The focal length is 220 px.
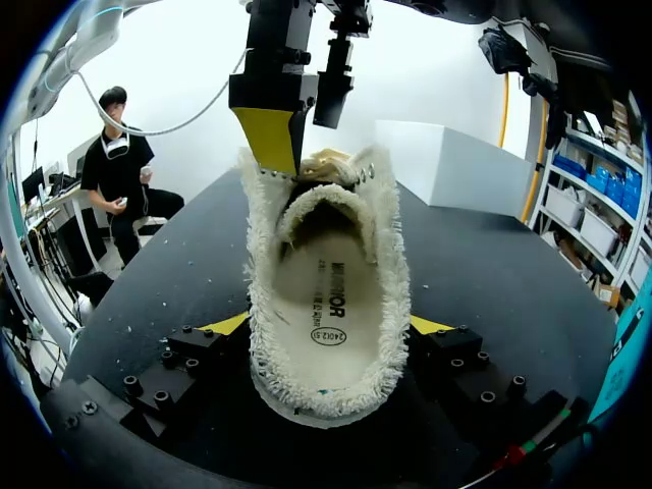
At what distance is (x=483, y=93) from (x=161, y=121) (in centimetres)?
263.8

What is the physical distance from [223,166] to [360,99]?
1.08 metres

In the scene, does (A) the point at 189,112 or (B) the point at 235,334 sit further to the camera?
(A) the point at 189,112

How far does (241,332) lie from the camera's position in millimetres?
87

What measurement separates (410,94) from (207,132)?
58.34 inches

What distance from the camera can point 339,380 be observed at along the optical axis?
0.08m

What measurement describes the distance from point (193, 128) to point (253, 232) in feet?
5.56

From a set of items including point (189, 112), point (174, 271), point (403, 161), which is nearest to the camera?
point (174, 271)

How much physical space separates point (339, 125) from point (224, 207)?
128.5 centimetres

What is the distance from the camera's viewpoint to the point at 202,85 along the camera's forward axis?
1036mm

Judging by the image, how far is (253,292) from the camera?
86 millimetres

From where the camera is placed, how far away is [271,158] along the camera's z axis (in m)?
0.09

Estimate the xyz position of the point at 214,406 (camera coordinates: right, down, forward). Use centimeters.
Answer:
(-5.7, 8.3, 7.3)

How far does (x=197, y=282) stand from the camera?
0.492 ft

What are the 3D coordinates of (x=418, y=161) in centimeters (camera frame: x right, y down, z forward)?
(17.3, -15.4, 36.4)

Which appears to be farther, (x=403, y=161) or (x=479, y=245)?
(x=403, y=161)

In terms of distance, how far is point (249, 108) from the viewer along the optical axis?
0.07m

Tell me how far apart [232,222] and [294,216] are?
14.9cm

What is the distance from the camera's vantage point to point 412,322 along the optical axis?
9.3cm

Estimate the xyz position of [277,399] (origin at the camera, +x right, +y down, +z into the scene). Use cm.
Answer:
(-1.8, 5.7, 6.1)

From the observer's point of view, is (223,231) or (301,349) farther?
(223,231)

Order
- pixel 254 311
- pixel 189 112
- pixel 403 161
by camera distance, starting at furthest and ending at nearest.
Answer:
pixel 189 112, pixel 403 161, pixel 254 311

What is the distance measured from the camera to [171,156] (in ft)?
4.27
